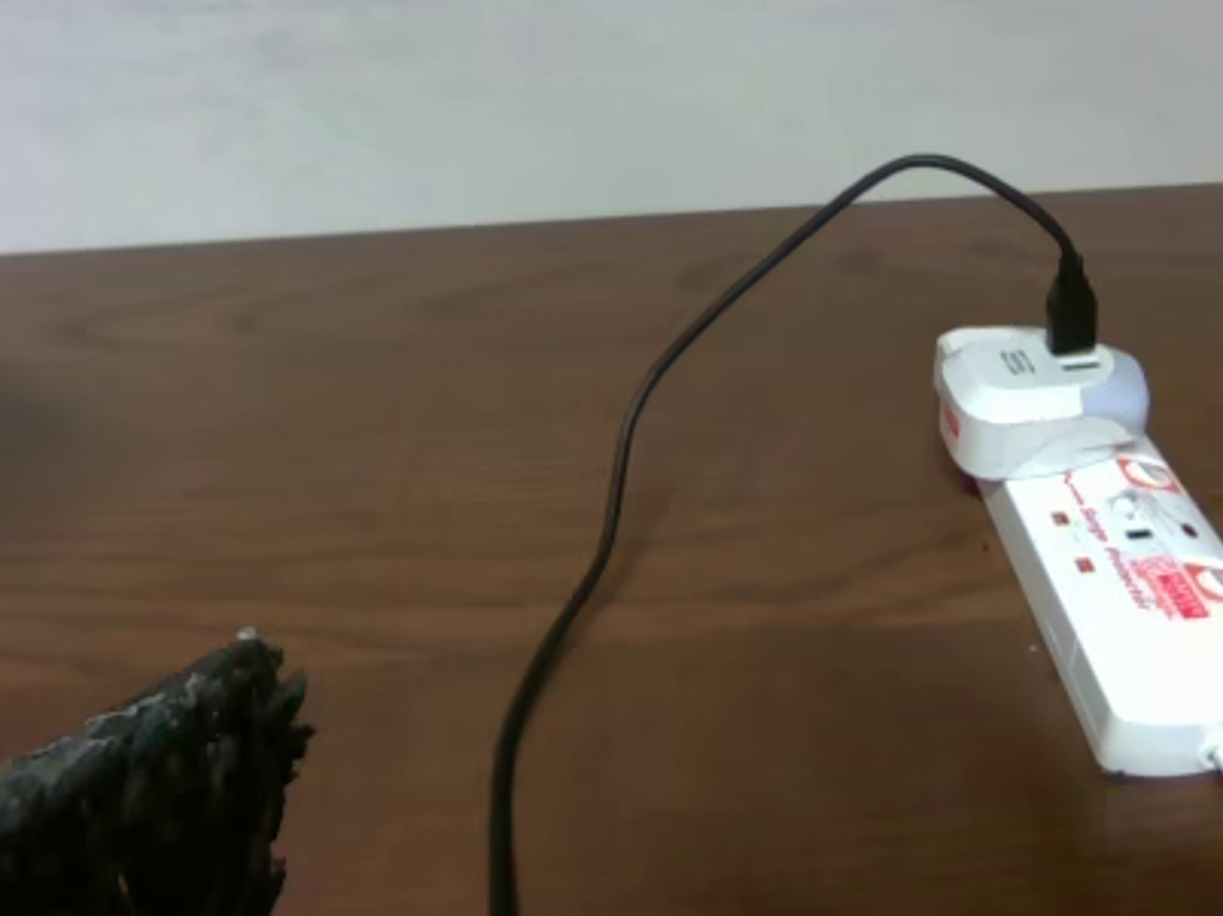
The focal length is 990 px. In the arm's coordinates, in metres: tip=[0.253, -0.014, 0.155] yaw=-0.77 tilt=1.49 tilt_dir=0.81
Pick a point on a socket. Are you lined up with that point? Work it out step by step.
Socket: at (1130, 579)
Where the gripper would land if lowered straight down: below the picture
Gap right in the picture: about 0.107 m
Gap up in the picture: about 0.167 m
Picture right, in the arm's axes = (cos(yaw), sin(yaw)) = (cos(-0.77), sin(-0.77)) = (0.718, -0.696)
Picture up, in the arm's axes = (-sin(yaw), cos(yaw)) = (0.696, 0.718)
Move = gap right * picture right + gap up * picture up = 0.107 * (0.718, -0.696) + 0.167 * (0.696, 0.718) = (0.193, 0.045) m
New position = tip + move = (0.253, -0.014) + (0.193, 0.045) = (0.446, 0.031) m
Distance to move = sqrt(0.193^2 + 0.045^2) = 0.198 m
Lined up (within 0.02 m)? 0.198 >= 0.02, so no
